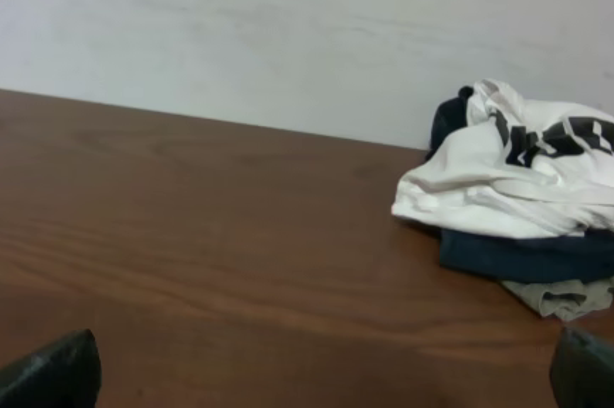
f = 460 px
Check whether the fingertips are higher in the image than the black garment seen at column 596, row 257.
No.
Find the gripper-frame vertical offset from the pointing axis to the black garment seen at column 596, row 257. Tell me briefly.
It's 0.120m down.
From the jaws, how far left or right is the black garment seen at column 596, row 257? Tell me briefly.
Should be 0.214m to the right.
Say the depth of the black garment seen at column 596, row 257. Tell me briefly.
That's 0.359m.
